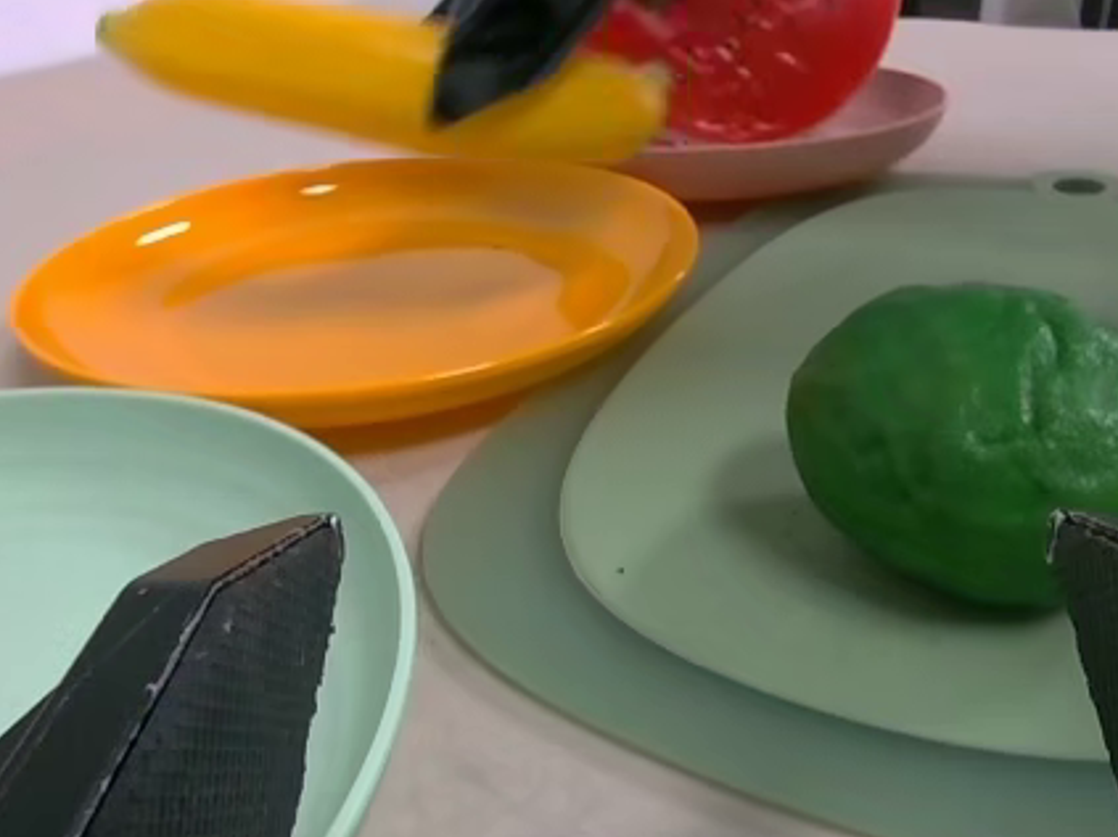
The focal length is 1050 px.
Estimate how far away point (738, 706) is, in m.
0.17
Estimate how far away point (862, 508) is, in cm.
17.2
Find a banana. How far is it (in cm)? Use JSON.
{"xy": [347, 69], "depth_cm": 24.8}
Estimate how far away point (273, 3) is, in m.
0.25
